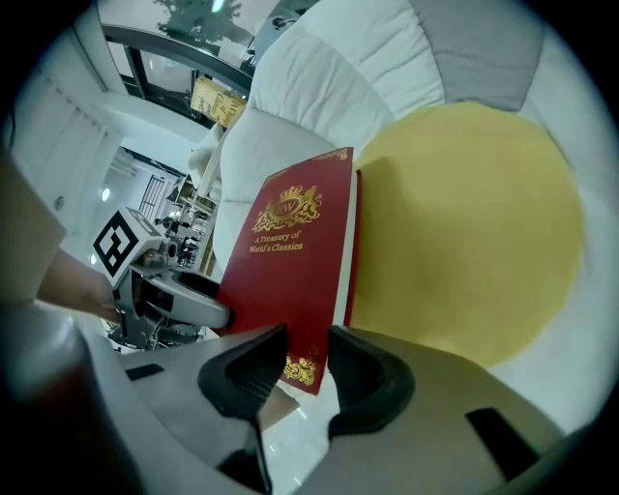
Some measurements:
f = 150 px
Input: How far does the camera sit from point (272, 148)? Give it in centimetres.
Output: 25.8
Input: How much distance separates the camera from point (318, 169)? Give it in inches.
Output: 6.1
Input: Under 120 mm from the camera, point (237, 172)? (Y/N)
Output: N.
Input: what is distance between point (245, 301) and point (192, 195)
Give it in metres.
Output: 3.453
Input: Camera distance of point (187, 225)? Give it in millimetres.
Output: 3048
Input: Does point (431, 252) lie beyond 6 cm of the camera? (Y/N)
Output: Y.
